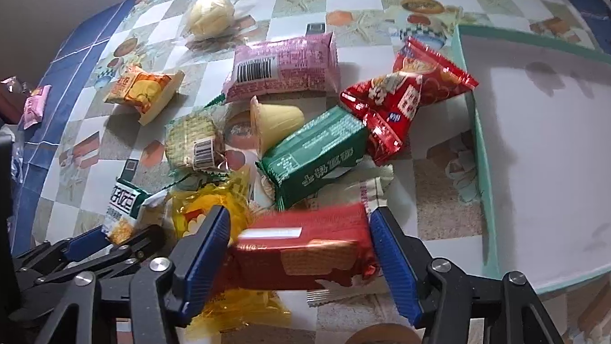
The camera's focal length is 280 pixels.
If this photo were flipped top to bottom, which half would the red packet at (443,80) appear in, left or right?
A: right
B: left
A
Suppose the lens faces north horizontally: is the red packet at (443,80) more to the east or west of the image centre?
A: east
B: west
A
